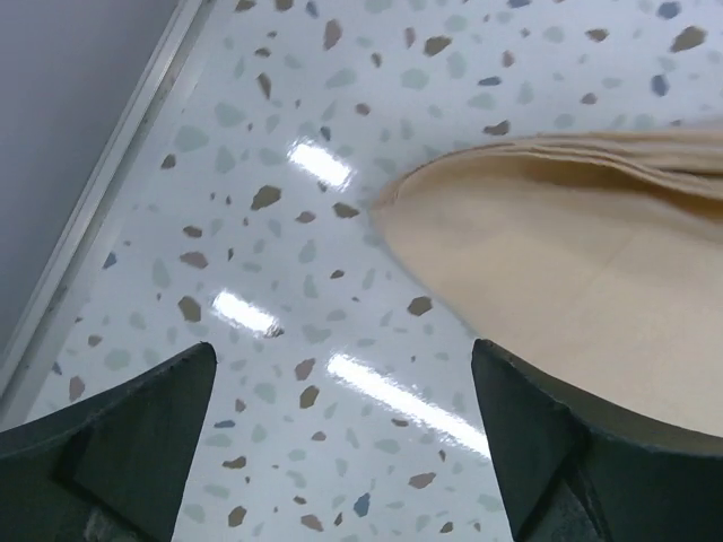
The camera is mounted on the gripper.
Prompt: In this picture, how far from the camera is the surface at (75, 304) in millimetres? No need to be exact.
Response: From the viewpoint of this photo, the surface at (75, 304) is 327 millimetres away.

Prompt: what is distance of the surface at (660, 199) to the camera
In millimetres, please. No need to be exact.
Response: The distance between the camera and the surface at (660, 199) comes out to 326 millimetres.

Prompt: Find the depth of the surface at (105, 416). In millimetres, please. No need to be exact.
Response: From where the picture was taken, the surface at (105, 416) is about 85 millimetres away.

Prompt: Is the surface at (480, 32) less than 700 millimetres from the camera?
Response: yes

